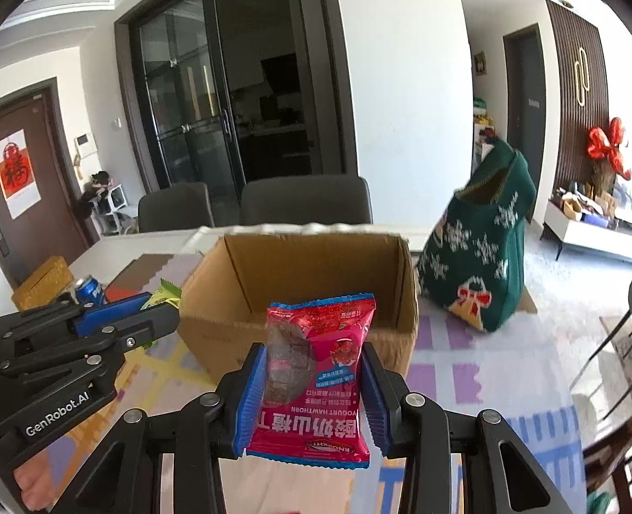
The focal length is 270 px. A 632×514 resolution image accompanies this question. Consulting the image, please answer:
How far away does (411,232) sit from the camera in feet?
2.003

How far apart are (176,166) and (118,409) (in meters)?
1.829

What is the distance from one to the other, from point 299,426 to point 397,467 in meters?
0.204

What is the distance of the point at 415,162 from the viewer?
1.227 metres

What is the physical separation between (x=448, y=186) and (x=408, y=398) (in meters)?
1.416

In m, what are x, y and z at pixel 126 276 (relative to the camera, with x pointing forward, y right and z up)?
(0.595, -0.515, -0.043)

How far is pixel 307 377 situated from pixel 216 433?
0.165 ft

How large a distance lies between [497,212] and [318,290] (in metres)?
0.262

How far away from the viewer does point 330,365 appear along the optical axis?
0.104 m

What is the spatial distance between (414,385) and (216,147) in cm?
171.5

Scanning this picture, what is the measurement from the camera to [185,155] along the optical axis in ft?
5.329

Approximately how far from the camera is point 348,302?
0.404ft

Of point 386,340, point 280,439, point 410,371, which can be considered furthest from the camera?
point 410,371

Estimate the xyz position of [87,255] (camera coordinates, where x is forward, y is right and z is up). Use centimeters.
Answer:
(80.1, -93.8, 3.0)

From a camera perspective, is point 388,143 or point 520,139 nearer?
point 388,143

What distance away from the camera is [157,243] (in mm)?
743

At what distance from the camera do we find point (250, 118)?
10.899 ft

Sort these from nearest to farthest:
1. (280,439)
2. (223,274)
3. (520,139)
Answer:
(280,439), (223,274), (520,139)

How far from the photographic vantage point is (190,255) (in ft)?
2.092

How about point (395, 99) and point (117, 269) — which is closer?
point (117, 269)

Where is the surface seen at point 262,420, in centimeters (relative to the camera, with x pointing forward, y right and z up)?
(9.8, -2.3, -7.0)

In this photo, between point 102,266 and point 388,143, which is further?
point 388,143

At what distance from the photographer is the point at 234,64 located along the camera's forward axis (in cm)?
285.1
